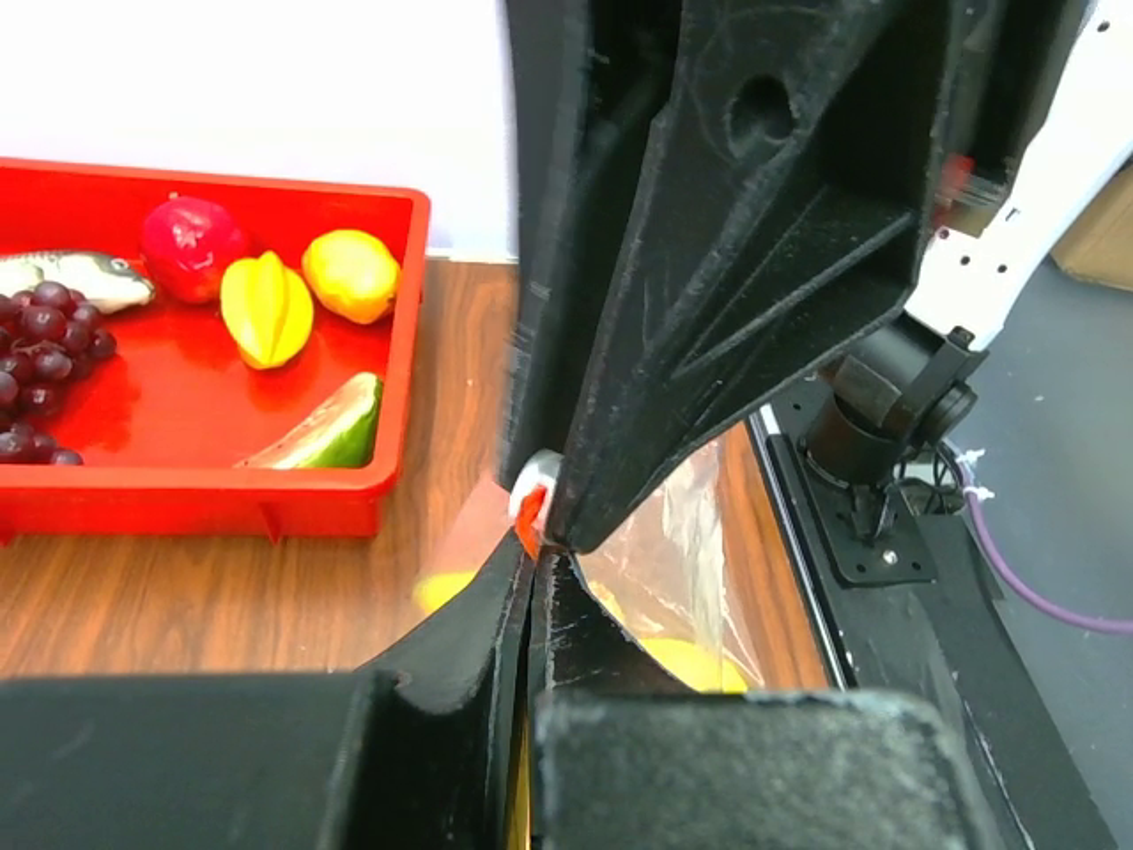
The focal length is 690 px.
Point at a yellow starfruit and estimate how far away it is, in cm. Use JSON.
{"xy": [264, 307], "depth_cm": 47.2}
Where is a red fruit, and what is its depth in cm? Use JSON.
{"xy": [193, 247], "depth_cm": 48.0}
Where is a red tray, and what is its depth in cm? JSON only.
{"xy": [213, 498], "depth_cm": 35.3}
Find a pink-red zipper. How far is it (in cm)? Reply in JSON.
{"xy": [524, 521], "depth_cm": 12.9}
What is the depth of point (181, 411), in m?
0.46
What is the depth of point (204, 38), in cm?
52.1
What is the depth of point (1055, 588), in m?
0.46
